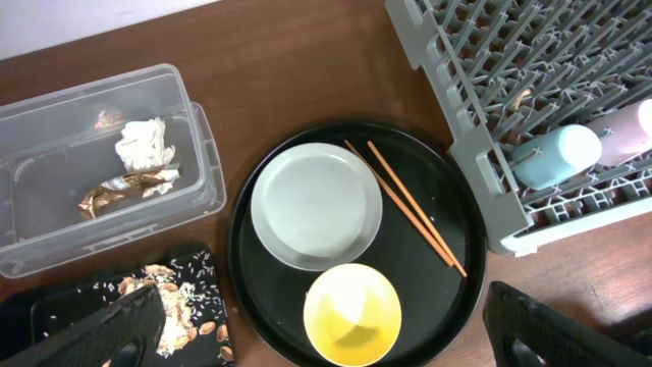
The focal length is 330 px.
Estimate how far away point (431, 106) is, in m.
0.549
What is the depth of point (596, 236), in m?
0.492
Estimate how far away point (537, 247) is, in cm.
48.4
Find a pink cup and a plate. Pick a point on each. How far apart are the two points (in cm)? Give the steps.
Pink cup: at (621, 128), depth ≈ 44.2 cm
Plate: at (316, 199), depth ≈ 49.3 cm
Difference across the image ≈ 42.6 cm
Depth difference = 49.3 - 44.2 = 5.1 cm
Total distance = √(difference across the image² + depth difference²) = √(42.6² + 5.1²) = 42.9 cm
